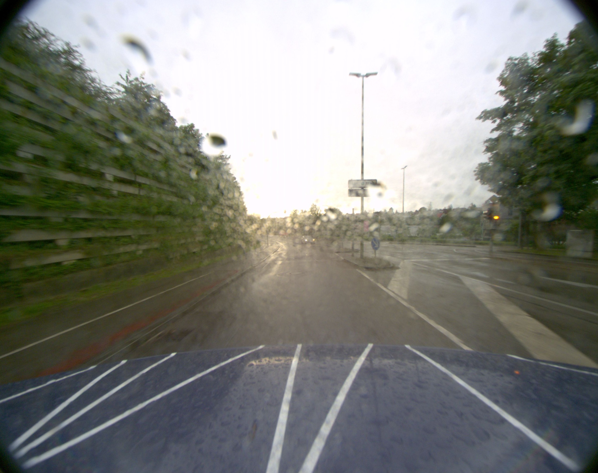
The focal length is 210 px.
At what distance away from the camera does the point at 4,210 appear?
458 centimetres

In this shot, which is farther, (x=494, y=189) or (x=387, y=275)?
(x=494, y=189)

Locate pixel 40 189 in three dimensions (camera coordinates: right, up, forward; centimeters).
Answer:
(-667, 127, 538)

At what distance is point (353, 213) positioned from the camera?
570 inches

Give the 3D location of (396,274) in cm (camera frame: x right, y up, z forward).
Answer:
(386, -143, 841)

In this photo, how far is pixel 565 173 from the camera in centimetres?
915

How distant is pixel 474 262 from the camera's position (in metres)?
11.4

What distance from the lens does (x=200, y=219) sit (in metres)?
13.6

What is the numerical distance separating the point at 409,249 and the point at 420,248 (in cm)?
262

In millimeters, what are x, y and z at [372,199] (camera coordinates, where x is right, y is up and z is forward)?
(4063, 2213, 11860)

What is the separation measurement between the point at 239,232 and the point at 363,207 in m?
16.1

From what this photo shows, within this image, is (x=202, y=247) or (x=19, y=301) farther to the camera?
(x=202, y=247)

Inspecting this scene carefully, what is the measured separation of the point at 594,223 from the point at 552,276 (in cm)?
1556

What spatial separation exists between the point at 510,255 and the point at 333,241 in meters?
27.1

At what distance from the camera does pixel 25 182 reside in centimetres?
543

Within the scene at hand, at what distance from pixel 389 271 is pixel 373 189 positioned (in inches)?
196

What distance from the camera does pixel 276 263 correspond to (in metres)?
13.0

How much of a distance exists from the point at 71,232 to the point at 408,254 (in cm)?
1789

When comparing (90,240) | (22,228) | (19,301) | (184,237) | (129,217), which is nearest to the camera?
(19,301)

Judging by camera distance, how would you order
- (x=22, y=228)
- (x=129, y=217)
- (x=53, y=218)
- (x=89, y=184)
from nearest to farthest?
(x=22, y=228), (x=53, y=218), (x=89, y=184), (x=129, y=217)

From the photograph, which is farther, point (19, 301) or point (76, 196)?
point (76, 196)

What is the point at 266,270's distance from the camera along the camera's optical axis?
10.6 m

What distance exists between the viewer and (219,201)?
19.1 meters
